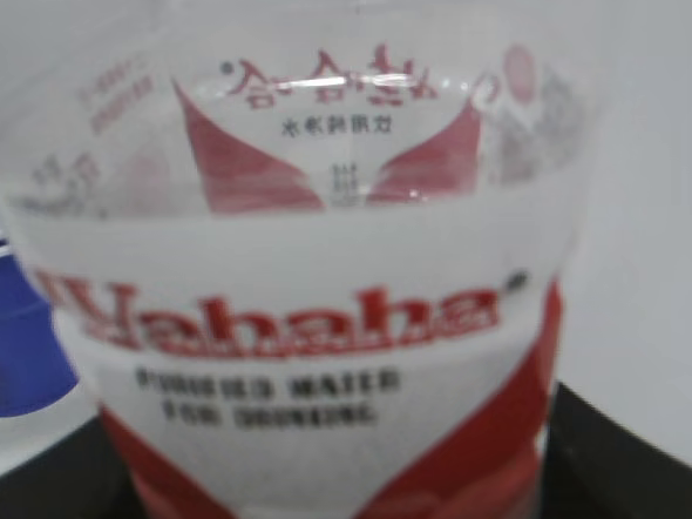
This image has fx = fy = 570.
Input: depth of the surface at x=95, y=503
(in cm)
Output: 6.5
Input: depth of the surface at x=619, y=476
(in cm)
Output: 6.8
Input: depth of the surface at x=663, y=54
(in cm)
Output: 26.3
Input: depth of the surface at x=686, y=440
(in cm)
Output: 31.0
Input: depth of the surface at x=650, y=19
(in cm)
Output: 26.4
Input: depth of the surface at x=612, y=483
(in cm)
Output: 6.7
